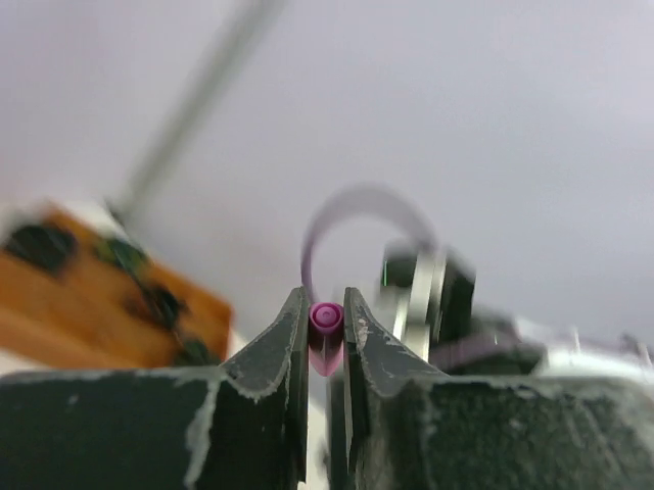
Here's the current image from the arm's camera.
Distance of the spot at 383,41 from the lens? Tell me briefly.

Around 723 mm.

Given the pink cap located at 326,327 and the spot at 120,313, return the one closer to the camera. Tell me briefly.

Closer: the pink cap located at 326,327

How far is it from the pink cap located at 326,327 over to the spot at 120,313? Tell me briefly.

roughly 509 mm

Tell me the distance from the viewpoint to the spot at 80,233. Tell me briefly.

630 mm.

the depth at the spot at 77,74? Tell me briefly.

I'd estimate 550 mm.

Checking: how far is the spot at 401,69 from my camera right now? Tell me briefly.

Approximately 723 mm.

